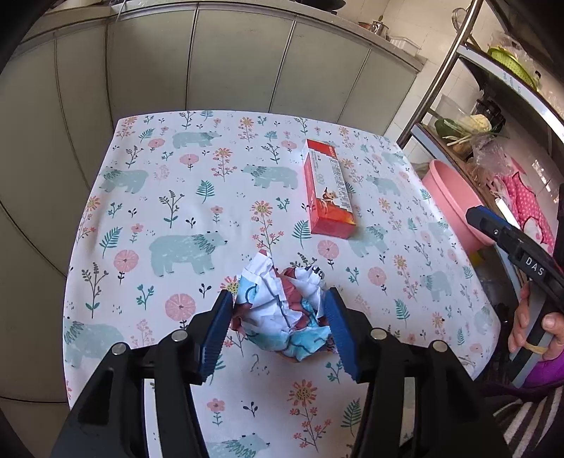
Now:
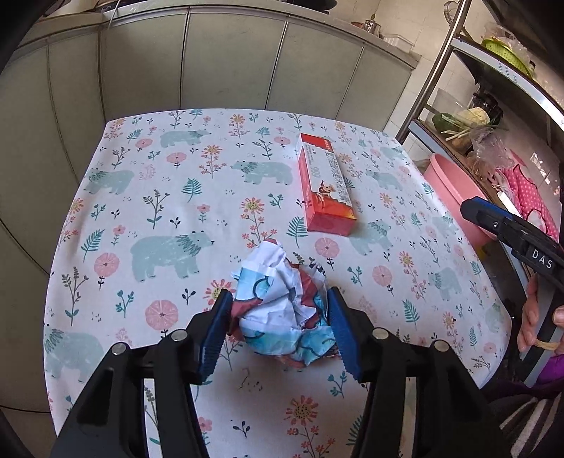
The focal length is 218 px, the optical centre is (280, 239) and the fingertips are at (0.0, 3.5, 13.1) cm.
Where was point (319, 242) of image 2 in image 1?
[321, 244]
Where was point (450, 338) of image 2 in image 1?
[438, 336]
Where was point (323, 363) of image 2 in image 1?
[320, 354]
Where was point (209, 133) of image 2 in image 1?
[219, 135]
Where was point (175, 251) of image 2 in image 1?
[191, 249]
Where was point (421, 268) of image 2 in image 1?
[414, 270]
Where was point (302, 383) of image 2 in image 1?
[304, 369]
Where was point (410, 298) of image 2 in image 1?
[402, 298]
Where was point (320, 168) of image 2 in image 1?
[324, 175]
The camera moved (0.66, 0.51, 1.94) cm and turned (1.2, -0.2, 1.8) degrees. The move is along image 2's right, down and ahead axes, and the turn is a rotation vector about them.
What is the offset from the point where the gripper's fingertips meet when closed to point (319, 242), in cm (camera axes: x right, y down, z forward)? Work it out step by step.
In image 1: (321, 244)
Lens distortion: small
Corrected for the turn = (321, 244) rotated by (-1.2, 0.2, -1.8) degrees = (322, 247)
Shift in y = 247 - 242 = 5 px, too small to triangulate
Depth ≈ 18.4 cm
Right of the camera = (x - centre x) * depth / focal length = (319 - 280) * 18.4 / 218 = 3.3 cm
Down from the camera = (y - centre y) * depth / focal length = (242 - 239) * 18.4 / 218 = 0.3 cm
From the fingertips = (right, down, depth) - fingertips = (3.3, 0.3, 18.4) - (0.0, 3.5, 13.1) = (3.3, -3.2, 5.3) cm
Between the fingers? no
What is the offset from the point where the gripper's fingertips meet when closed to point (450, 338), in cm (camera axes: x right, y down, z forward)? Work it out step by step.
In image 1: (438, 336)
Lens distortion: too large to triangulate
Depth ≈ 15.0 cm
Right of the camera ≈ 17.0 cm
Down from the camera ≈ 9.8 cm
From the fingertips = (right, down, depth) - fingertips = (17.0, 9.8, 15.0) - (0.0, 3.5, 13.1) = (17.0, 6.3, 1.9) cm
Between the fingers? no
